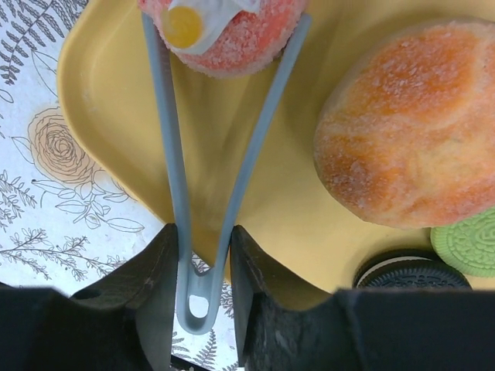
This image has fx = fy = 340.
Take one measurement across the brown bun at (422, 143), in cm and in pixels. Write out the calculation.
True span ≈ 6.2 cm
Edge pixels: (422, 25), (422, 226)
Span in pixels = 226 - 25 = 201 px
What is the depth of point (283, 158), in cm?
13.9
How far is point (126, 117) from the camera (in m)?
0.146
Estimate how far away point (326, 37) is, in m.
0.117
